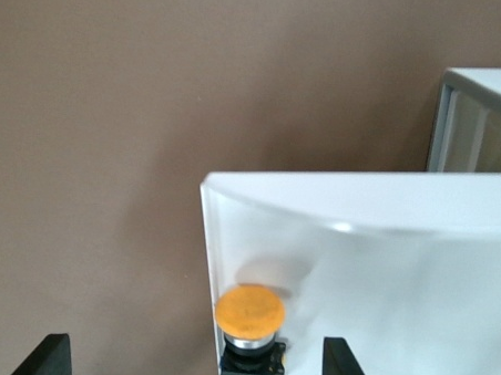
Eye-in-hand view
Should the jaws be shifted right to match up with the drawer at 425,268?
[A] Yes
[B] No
[A]
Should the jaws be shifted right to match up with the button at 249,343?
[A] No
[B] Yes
[B]
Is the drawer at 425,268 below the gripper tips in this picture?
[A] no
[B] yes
[A]
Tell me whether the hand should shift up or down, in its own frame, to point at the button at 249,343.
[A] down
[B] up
[A]
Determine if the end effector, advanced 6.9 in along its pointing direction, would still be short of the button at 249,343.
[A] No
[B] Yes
[A]
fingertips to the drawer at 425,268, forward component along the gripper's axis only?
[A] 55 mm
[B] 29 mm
[A]
